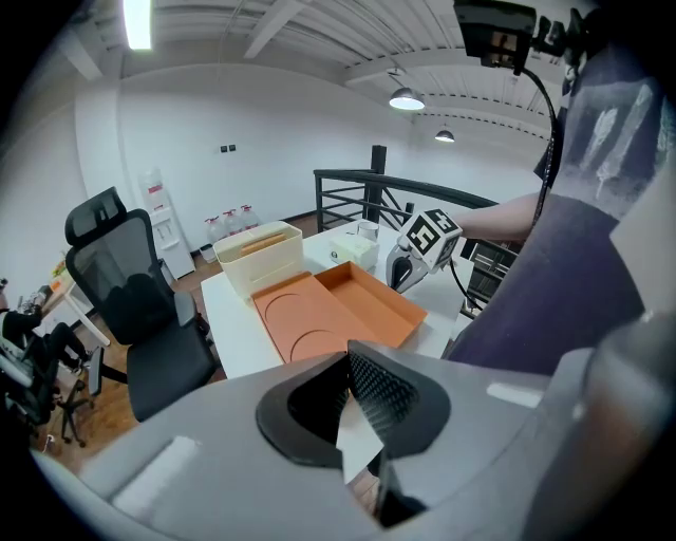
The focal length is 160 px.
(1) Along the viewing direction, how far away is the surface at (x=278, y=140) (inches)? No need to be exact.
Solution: 67 in
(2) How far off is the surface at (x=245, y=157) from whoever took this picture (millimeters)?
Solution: 1597 mm
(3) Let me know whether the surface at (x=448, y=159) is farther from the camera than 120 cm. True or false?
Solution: True
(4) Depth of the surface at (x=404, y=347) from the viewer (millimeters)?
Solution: 287 mm
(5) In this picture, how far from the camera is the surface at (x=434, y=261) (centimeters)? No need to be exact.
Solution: 24 cm
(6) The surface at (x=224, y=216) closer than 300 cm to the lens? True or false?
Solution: True
